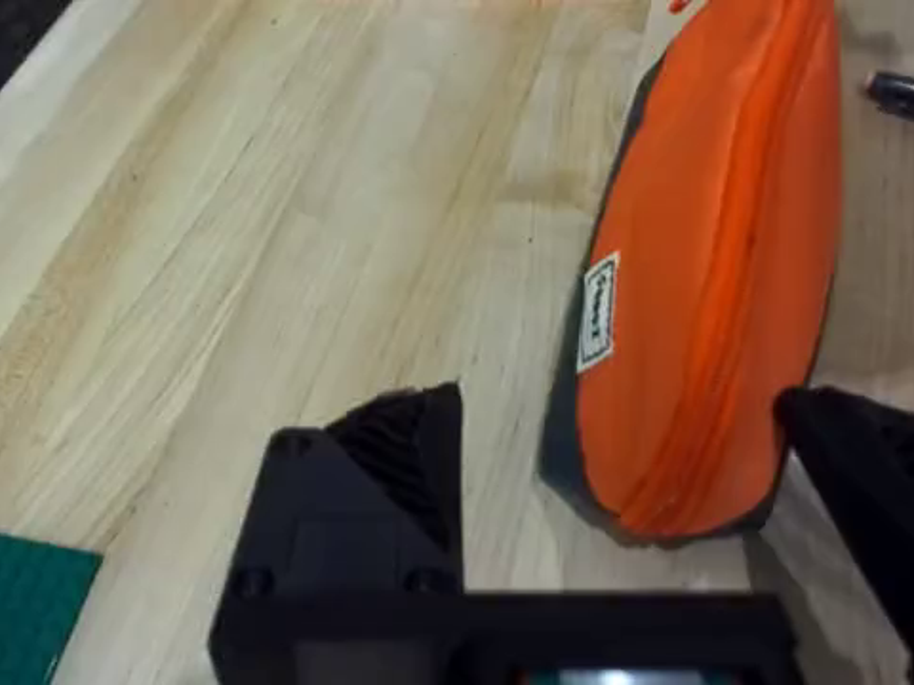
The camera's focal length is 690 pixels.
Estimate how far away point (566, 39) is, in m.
0.35
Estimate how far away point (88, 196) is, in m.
0.32
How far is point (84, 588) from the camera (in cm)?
23.7
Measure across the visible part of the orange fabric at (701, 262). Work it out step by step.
Physical size ≈ 7.5 cm
Edge pixels: (592, 248), (828, 280)
Apparent size = √((828 − 592)² + (280 − 248)²) = 238 px
